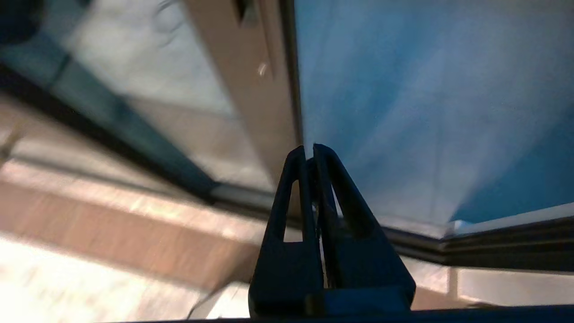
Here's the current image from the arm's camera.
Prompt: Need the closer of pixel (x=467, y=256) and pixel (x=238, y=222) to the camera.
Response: pixel (x=467, y=256)

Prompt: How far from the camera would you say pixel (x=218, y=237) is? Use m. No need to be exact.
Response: 1.3

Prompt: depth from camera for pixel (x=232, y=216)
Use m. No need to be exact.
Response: 1.3

